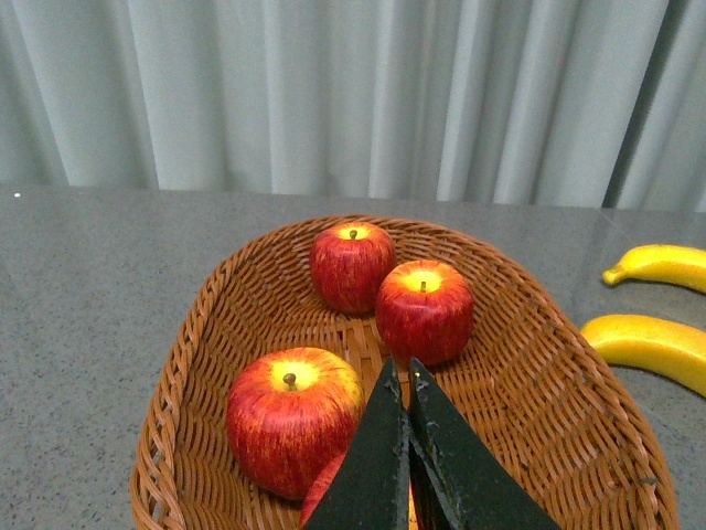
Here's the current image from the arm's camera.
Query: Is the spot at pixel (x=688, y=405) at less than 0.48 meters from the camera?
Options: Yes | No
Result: Yes
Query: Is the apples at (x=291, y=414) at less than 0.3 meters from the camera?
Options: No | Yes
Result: Yes
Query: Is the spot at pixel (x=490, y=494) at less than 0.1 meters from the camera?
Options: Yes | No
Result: Yes
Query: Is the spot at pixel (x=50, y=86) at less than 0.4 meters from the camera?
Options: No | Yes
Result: No
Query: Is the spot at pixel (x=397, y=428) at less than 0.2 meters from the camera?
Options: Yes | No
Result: Yes
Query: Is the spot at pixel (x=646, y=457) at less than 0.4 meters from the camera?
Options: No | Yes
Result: Yes
